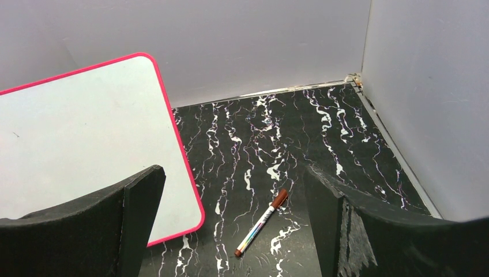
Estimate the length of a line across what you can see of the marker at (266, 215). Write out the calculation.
Real size ≈ 14.0 cm
Endpoints: (236, 256), (286, 190)
Apparent size = √((286 − 236)² + (256 − 190)²) = 83 px
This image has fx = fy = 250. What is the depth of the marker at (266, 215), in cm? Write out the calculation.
Depth = focal length × real size / apparent size = 250 × 14.0 / 83 = 42.2 cm
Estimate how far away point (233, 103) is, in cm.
71.2
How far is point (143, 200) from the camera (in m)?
0.12
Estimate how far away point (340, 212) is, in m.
0.09
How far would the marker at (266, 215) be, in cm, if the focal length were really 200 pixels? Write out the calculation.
Depth = focal length × real size / apparent size = 200 × 14.0 / 83 = 33.7 cm
